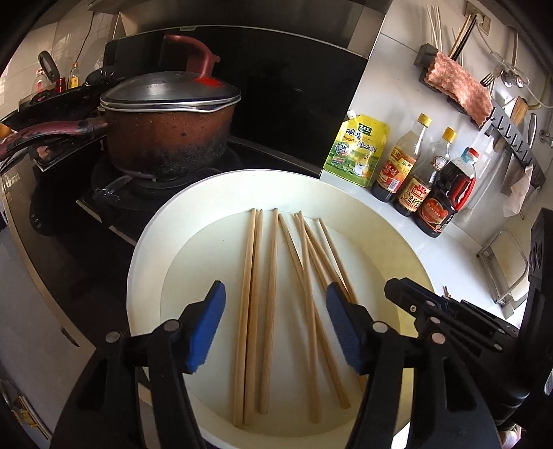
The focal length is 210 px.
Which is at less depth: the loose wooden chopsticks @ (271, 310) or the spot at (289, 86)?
The loose wooden chopsticks @ (271, 310).
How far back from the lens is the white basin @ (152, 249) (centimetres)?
About 15 centimeters.
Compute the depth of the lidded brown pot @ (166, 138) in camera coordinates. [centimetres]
About 18 centimeters.
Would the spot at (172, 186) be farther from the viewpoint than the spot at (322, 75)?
No.
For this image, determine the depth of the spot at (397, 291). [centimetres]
About 14 centimeters.
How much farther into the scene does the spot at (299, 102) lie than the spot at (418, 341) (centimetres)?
About 33 centimeters.
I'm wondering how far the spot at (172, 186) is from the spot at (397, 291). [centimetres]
About 27 centimeters.
